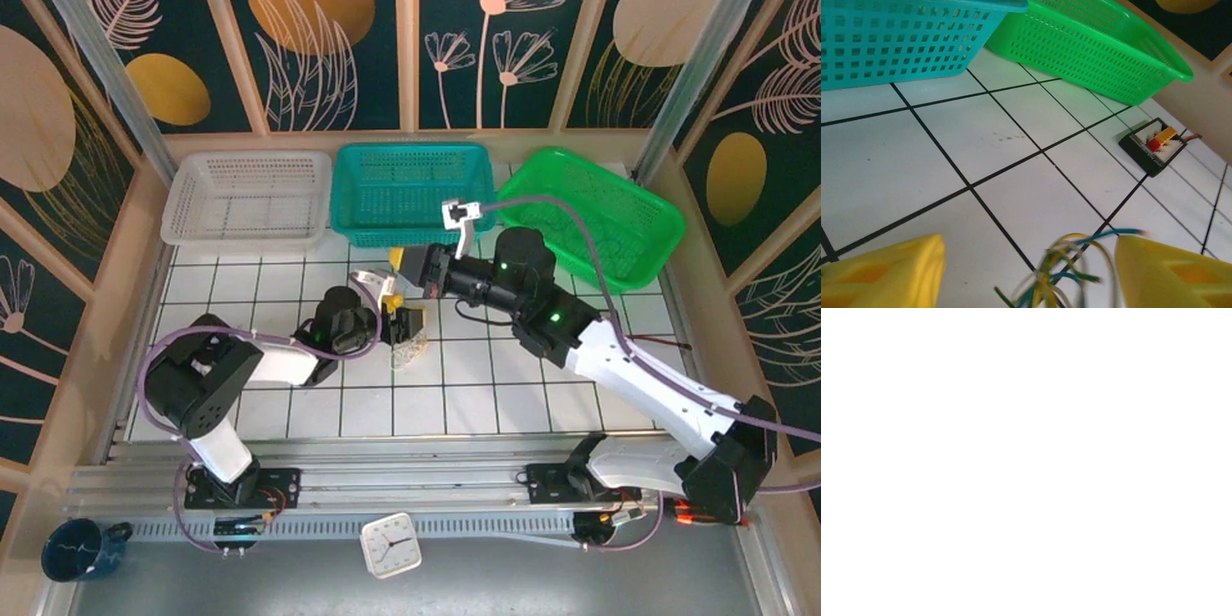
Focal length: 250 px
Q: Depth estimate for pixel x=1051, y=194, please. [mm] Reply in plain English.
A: The depth at pixel x=1051, y=194 is 248 mm.
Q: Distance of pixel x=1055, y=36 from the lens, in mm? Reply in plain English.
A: The distance from the camera to pixel x=1055, y=36 is 337 mm.
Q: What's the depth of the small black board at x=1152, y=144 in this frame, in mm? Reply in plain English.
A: The small black board at x=1152, y=144 has a depth from the camera of 362 mm.
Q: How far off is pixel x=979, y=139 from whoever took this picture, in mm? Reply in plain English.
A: In camera coordinates, pixel x=979, y=139 has a depth of 254 mm.
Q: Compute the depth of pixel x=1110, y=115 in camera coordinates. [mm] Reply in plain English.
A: The distance from the camera to pixel x=1110, y=115 is 412 mm.
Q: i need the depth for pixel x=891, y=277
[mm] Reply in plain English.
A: Pixel x=891, y=277 lies at roughly 63 mm from the camera.
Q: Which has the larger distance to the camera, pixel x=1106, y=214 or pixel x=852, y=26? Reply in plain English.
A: Comparing how far pixel x=1106, y=214 and pixel x=852, y=26 are from the camera, the farther is pixel x=1106, y=214.
